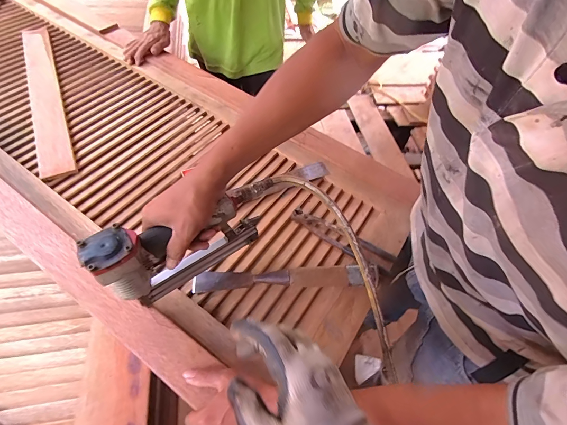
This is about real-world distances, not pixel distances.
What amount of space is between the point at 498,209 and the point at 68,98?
97.3 cm

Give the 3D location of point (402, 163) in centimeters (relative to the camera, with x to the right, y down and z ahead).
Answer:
(74.9, -30.9, 191.1)

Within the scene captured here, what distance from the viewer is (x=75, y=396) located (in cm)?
48.1

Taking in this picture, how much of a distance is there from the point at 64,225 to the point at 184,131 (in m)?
0.34

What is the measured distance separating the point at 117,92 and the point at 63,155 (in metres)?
0.26

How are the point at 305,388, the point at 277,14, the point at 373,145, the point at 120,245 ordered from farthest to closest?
1. the point at 373,145
2. the point at 277,14
3. the point at 120,245
4. the point at 305,388

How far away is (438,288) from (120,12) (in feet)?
4.77

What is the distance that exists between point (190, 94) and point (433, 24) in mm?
666

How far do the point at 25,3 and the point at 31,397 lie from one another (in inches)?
48.93

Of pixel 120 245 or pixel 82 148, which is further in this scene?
pixel 82 148

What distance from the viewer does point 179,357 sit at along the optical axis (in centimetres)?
44.7

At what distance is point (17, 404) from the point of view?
0.47 metres

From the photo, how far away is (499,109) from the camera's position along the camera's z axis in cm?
20.2

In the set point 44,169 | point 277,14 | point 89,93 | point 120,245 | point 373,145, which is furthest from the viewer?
point 373,145

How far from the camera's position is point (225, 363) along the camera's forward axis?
0.45 metres

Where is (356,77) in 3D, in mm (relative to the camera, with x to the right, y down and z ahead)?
(91, -168, 378)

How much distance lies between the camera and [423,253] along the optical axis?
536 millimetres

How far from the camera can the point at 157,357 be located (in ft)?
1.46

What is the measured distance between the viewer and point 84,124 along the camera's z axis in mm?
742

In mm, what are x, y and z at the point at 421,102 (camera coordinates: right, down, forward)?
(1008, -804, 2208)

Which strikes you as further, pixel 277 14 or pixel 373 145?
pixel 373 145

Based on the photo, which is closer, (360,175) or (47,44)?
(360,175)

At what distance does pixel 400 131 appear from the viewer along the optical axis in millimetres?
2114
